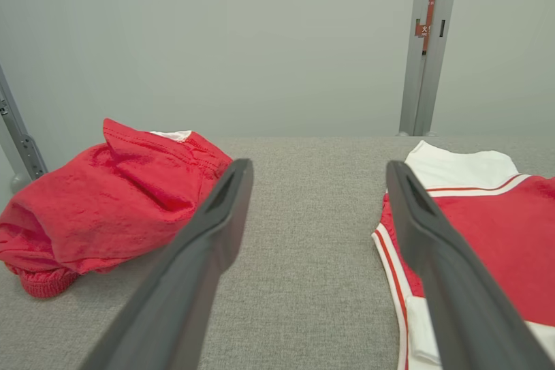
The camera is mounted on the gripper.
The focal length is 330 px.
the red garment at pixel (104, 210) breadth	9.3 cm
